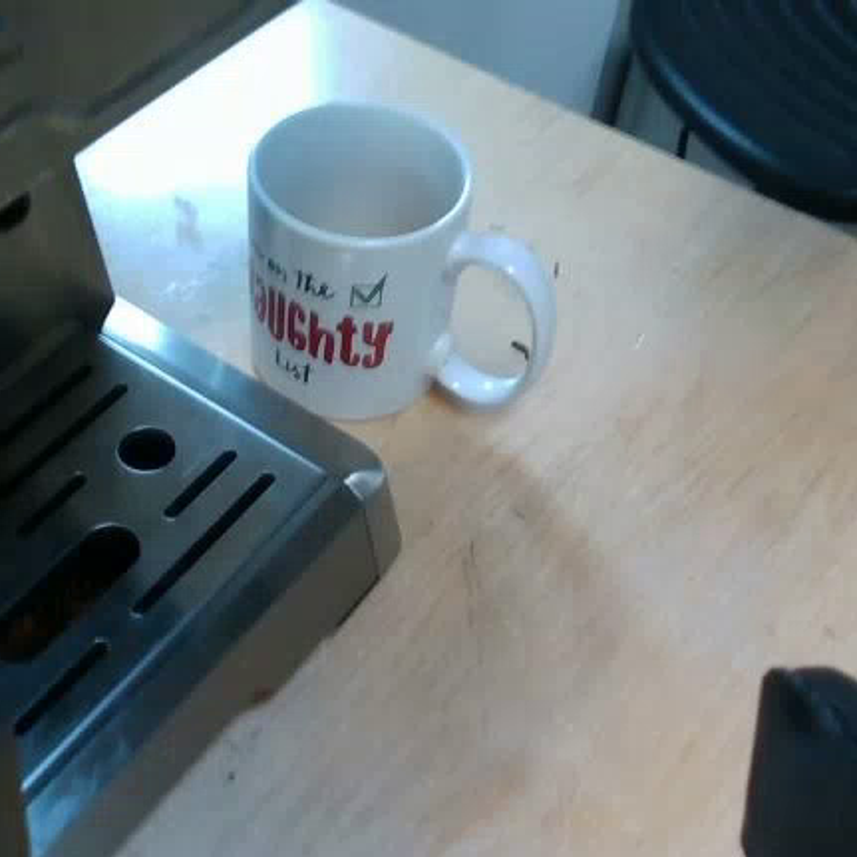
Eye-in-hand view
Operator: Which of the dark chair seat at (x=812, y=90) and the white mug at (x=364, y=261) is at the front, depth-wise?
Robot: the white mug
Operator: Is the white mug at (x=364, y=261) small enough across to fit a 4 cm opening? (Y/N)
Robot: N
